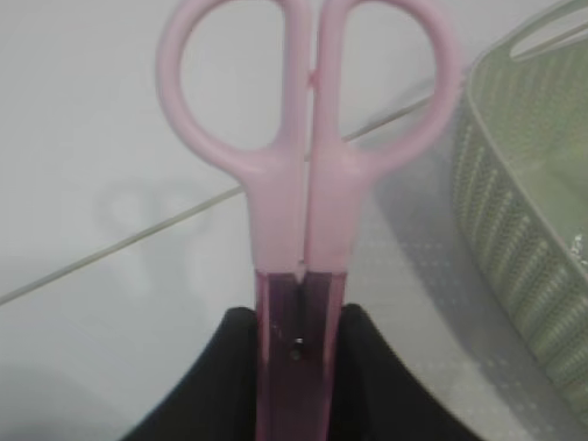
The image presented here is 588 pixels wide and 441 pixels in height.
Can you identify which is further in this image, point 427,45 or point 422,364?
point 427,45

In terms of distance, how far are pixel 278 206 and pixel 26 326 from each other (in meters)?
0.22

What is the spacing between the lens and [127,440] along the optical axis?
7.4 cm

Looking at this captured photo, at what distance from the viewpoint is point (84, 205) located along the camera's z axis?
31.3 centimetres

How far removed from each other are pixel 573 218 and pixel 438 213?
6.9 cm

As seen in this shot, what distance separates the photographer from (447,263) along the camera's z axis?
11.55 inches

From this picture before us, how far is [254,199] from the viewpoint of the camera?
0.10 meters

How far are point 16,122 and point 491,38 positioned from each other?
0.30 m

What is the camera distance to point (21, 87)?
358 millimetres

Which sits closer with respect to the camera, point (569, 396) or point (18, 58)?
point (569, 396)

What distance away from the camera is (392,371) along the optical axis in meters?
0.09

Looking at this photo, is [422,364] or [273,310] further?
[422,364]

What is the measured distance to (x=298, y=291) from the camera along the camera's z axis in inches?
4.25

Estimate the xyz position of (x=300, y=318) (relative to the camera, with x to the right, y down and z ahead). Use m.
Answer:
(0.001, 0.018, 0.109)

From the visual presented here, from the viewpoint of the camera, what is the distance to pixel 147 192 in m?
0.32

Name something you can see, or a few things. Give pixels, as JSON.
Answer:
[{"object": "pink plastic-handled scissors", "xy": [306, 159]}]

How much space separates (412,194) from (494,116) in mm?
59

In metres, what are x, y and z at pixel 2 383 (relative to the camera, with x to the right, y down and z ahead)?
(-0.133, 0.074, 0.265)
